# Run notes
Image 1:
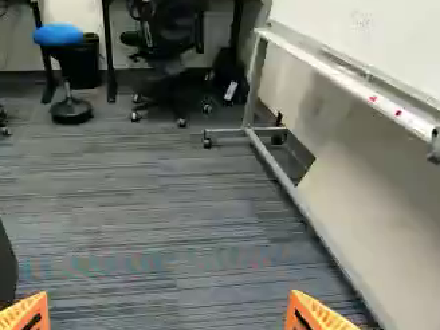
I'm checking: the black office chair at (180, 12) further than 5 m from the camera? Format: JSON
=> {"answer": false}
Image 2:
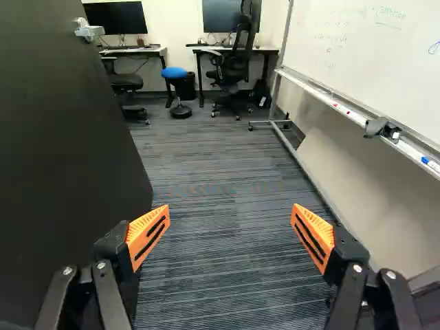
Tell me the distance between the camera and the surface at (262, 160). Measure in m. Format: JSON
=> {"answer_m": 1.62}
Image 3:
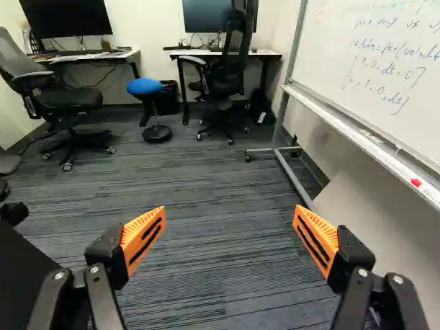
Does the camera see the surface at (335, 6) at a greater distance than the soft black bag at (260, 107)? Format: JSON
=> {"answer": false}
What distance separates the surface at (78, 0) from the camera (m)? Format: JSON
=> {"answer_m": 1.74}
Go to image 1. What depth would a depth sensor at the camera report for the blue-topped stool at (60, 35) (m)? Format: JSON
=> {"answer_m": 2.00}
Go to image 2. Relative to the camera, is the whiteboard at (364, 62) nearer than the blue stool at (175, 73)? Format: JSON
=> {"answer": true}
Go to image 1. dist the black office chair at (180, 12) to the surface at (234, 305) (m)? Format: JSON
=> {"answer_m": 1.81}
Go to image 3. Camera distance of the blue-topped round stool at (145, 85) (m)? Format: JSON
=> {"answer_m": 1.57}
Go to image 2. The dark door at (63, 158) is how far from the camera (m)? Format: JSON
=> {"answer_m": 0.41}
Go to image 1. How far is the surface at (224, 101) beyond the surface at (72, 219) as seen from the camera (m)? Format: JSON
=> {"answer_m": 1.52}
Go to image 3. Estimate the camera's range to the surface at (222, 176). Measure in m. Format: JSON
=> {"answer_m": 1.48}
